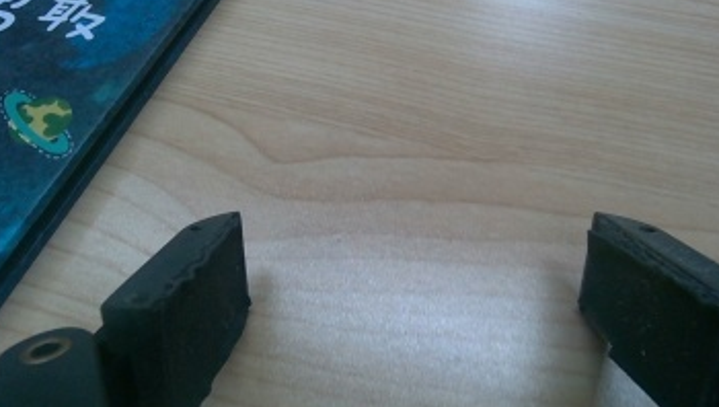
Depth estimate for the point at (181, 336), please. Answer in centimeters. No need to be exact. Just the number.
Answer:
6
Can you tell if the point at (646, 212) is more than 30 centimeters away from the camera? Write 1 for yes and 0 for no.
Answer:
0
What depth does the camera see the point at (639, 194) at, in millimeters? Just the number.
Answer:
117
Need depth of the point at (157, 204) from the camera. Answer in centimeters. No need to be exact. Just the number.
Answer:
12
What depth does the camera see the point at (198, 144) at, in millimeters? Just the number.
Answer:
128
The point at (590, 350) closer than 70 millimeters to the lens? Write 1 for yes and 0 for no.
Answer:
0
